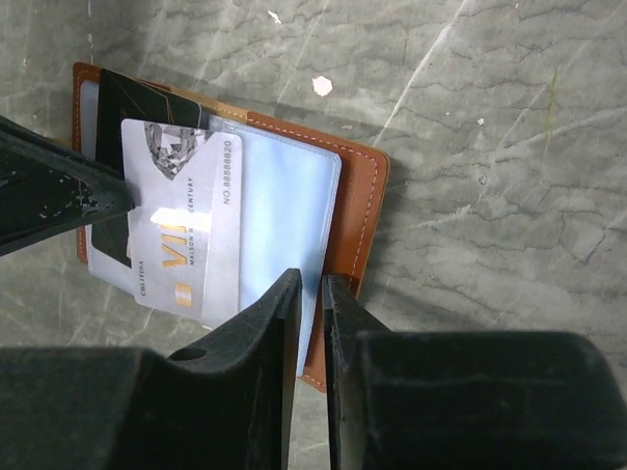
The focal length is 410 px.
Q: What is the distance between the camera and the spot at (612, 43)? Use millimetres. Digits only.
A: 105
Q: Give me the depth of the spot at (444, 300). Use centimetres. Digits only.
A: 14.6
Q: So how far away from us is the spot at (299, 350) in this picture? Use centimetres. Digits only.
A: 16.6
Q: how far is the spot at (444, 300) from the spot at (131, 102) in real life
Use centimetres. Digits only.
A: 14.5
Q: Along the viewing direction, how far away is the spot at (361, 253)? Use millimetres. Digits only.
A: 145
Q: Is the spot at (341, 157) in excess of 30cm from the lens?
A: No.
